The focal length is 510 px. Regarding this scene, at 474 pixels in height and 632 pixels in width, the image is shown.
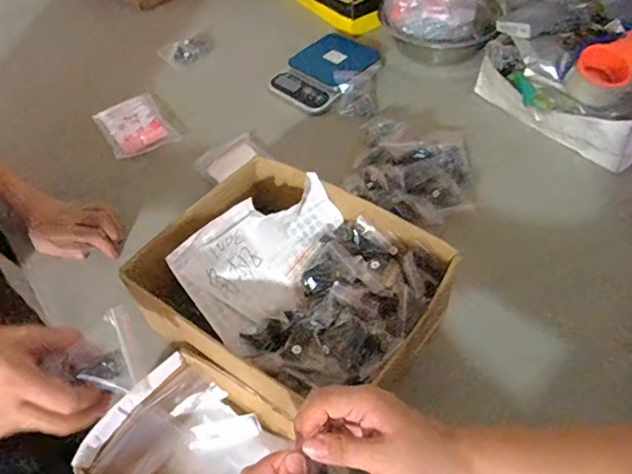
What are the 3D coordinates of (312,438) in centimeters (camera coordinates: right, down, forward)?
(-0.3, 15.0, 38.3)

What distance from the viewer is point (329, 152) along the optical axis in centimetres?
103.0

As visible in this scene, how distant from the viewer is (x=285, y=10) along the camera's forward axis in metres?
1.450

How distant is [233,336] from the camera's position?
0.603m

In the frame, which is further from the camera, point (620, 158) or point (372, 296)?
point (620, 158)

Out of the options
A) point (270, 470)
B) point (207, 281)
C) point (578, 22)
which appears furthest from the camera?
point (578, 22)

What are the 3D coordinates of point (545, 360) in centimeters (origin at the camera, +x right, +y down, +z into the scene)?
(30.8, 16.6, 69.1)

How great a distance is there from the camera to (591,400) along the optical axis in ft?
2.198

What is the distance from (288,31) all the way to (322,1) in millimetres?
344

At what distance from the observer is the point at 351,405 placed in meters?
0.389

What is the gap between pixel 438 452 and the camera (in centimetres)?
37.3

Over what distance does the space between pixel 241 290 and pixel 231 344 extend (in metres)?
0.072

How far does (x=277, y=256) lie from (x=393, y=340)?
19.7cm

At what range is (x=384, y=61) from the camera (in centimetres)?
111.0

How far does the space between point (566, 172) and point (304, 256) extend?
52.3 cm

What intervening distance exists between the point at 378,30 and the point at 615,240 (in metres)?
0.637

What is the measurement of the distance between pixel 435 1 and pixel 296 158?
414mm

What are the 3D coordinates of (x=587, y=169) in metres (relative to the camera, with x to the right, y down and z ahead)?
(0.459, -0.114, 0.867)

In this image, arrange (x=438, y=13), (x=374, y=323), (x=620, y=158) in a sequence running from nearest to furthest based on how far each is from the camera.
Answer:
(x=374, y=323) → (x=620, y=158) → (x=438, y=13)

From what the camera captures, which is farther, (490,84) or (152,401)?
(490,84)

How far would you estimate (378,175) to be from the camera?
80.4 cm

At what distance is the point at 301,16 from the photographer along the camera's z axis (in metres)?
1.451

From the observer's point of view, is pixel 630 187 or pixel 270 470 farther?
pixel 630 187
